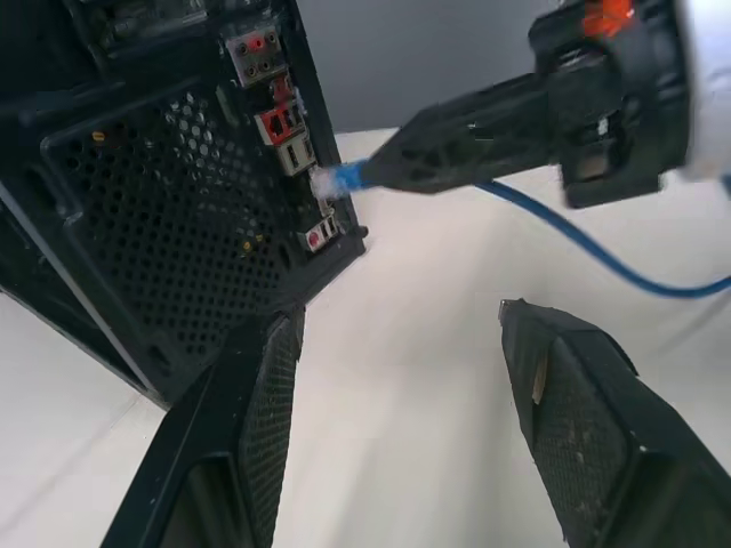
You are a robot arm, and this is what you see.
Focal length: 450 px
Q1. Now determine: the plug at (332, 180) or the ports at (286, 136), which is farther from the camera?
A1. The ports

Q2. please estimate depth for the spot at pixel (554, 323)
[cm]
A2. 8.0 centimetres

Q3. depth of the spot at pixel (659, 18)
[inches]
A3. 4.2 inches

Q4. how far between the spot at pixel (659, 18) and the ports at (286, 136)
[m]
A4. 0.220 metres

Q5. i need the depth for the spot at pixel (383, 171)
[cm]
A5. 16.5 centimetres

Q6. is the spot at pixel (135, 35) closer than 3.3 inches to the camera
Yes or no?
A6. No

